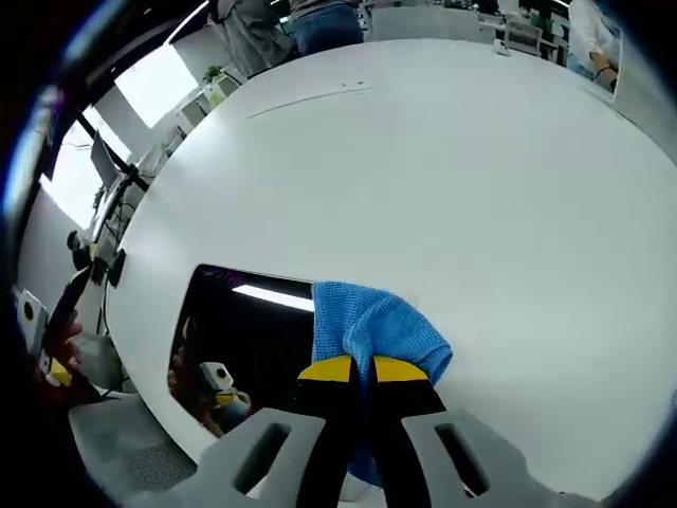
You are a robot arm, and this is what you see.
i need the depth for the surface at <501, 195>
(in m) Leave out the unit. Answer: 0.157
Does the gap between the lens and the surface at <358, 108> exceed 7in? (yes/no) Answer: Yes
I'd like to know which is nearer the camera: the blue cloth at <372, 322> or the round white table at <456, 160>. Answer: blue cloth
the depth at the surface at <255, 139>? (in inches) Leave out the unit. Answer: 12.4
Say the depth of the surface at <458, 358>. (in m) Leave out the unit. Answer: 0.117
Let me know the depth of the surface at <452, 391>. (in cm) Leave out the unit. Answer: 10.9
